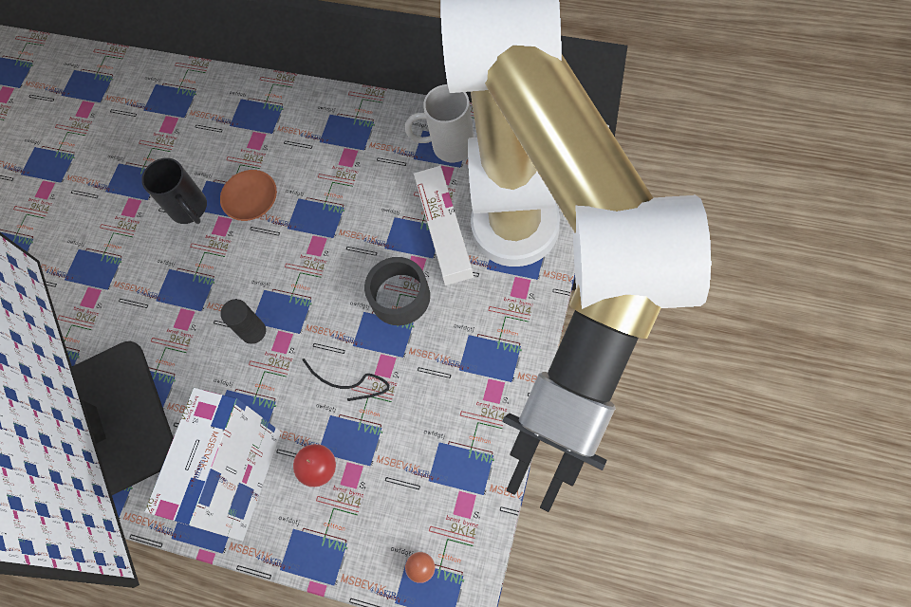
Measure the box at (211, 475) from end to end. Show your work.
True size: about 16.1 cm
Edge pixels: (193, 527), (238, 399)
Size in the image = sqrt((238 - 193)^2 + (527 - 399)^2) = 136 px
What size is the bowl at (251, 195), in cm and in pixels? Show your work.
True size: about 9.2 cm
Edge pixels: (220, 195), (275, 195)
Size in the image = 275 - 220 = 55 px
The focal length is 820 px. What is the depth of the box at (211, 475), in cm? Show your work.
Depth = focal length * true size / size in the image = 820 * 16.1 / 136 = 97.1 cm
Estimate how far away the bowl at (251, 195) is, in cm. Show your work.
Depth = focal length * true size / size in the image = 820 * 9.2 / 55 = 137.2 cm
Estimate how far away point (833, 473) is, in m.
1.80
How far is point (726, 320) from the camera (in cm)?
195.4
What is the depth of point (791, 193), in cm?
205.9
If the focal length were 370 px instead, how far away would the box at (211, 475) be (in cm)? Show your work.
Depth = focal length * true size / size in the image = 370 * 16.1 / 136 = 43.8 cm
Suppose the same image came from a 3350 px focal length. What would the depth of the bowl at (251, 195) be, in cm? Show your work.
Depth = focal length * true size / size in the image = 3350 * 9.2 / 55 = 560.4 cm
